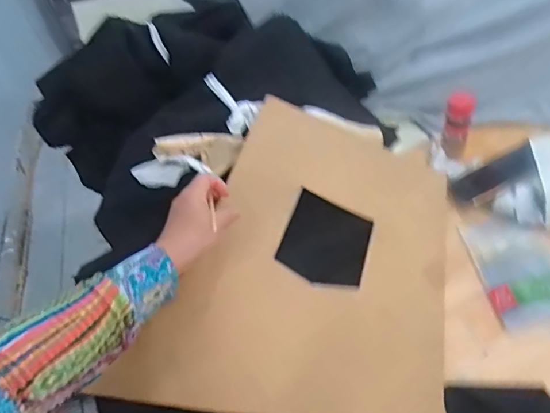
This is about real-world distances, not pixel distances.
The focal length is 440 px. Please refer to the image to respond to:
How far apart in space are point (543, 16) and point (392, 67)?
278 millimetres

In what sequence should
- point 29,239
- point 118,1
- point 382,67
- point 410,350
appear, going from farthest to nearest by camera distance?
point 29,239
point 118,1
point 382,67
point 410,350

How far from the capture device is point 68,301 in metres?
0.43

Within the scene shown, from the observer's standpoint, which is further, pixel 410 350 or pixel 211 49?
pixel 211 49

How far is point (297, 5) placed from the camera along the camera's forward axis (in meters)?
0.93

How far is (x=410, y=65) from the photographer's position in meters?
0.82

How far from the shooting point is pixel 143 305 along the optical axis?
46.8cm

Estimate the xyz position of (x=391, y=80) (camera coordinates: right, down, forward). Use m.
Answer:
(0.221, -0.239, 0.818)

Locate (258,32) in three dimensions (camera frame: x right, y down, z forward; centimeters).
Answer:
(-2.5, -28.7, 74.1)

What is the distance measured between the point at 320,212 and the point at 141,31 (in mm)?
449

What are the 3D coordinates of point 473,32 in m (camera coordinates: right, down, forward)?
(0.369, -0.323, 0.783)

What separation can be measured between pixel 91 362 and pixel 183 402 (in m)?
0.10

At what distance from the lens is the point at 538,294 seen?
512 millimetres

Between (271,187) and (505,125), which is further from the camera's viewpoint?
(505,125)

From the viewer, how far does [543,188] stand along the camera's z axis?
0.58 meters

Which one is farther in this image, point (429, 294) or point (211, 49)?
point (211, 49)

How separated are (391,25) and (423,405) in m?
0.68

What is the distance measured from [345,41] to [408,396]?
2.264 feet

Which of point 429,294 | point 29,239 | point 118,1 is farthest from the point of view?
point 29,239

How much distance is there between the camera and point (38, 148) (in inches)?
77.36

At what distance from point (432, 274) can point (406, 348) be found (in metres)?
0.12

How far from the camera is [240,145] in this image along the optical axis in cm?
63.9

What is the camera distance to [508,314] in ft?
1.67
